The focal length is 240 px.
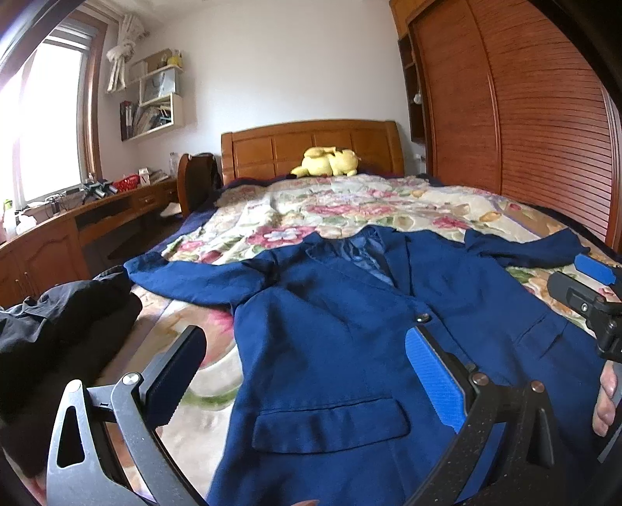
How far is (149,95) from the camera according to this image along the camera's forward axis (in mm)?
1280

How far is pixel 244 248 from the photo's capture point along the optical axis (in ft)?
1.962

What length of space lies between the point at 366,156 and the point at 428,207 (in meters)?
1.004

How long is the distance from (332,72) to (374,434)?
2.141 metres

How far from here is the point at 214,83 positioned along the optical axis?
1.464 m

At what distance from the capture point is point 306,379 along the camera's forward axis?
0.214m

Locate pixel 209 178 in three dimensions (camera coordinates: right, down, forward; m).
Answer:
(-0.614, -0.523, 1.389)

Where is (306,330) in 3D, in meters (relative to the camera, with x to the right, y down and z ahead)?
(0.002, 0.082, 0.276)

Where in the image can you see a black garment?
[58,323]

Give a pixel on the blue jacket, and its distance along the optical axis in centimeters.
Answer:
(350, 334), 26.8 centimeters

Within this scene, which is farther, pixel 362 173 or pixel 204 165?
pixel 362 173

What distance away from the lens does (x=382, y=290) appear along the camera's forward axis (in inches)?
13.73

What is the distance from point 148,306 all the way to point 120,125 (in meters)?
1.936

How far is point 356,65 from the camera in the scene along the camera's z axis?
1466 mm

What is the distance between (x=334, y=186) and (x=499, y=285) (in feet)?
3.875

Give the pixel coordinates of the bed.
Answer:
[350,202]

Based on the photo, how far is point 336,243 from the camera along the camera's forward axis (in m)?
0.534

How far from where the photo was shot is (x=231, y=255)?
1.867ft

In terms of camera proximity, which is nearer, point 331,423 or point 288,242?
point 331,423

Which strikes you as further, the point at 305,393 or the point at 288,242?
the point at 288,242
